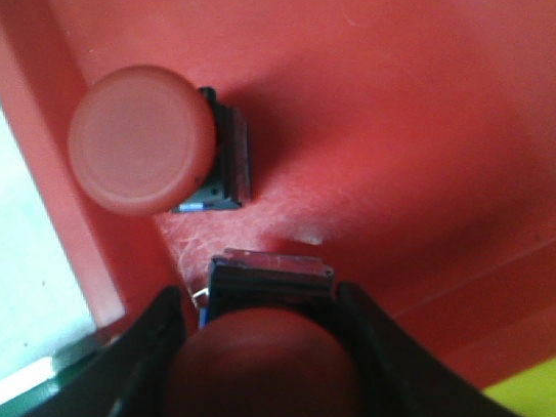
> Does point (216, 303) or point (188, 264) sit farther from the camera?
point (188, 264)
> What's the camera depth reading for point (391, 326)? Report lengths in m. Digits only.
0.096
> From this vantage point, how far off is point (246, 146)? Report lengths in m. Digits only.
0.192
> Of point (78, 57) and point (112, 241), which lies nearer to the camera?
point (112, 241)
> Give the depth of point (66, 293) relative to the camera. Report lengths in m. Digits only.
0.209
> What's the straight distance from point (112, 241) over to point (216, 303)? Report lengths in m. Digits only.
0.078
